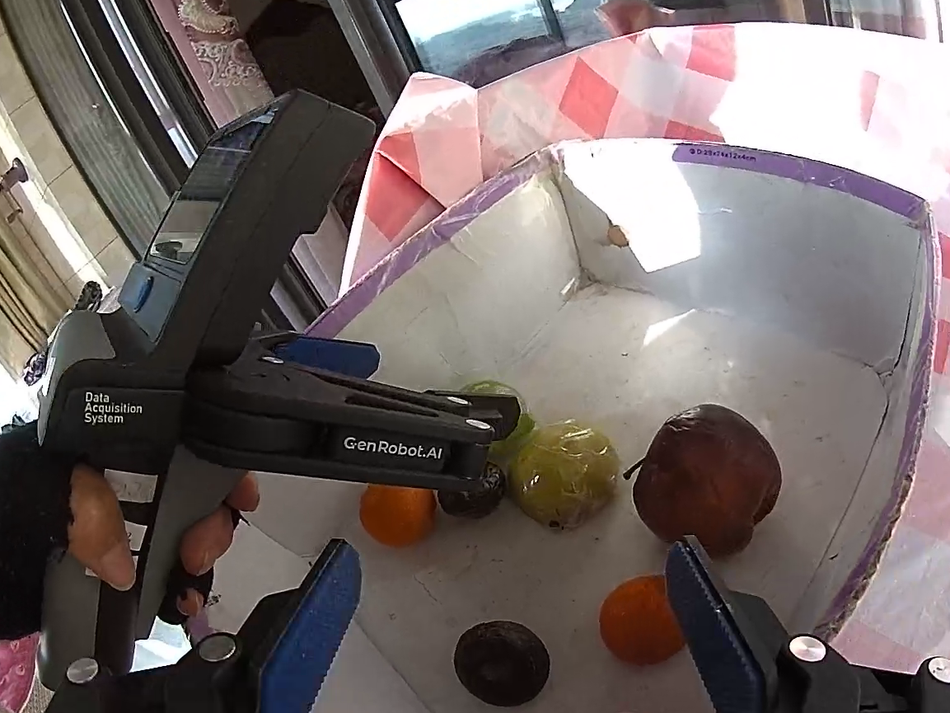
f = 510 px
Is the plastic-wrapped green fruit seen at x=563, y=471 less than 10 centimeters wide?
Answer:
yes
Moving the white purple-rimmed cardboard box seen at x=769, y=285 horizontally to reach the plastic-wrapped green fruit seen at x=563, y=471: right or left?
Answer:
left
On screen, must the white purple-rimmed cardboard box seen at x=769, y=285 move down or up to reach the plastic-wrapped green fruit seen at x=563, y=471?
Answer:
down
